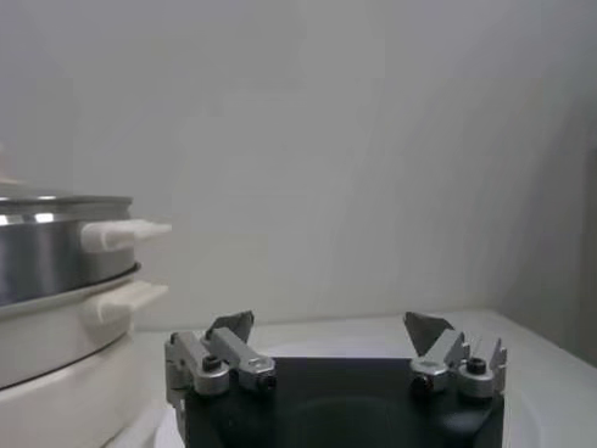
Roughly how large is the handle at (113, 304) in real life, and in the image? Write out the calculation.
Actual size ≈ 8.1 cm
Edge pixels: (83, 316), (166, 286)
Size in the image = √((166 - 83)² + (316 - 286)²) = 88 px
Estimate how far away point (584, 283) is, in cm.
73.1
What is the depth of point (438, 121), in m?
0.683
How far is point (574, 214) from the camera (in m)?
0.717
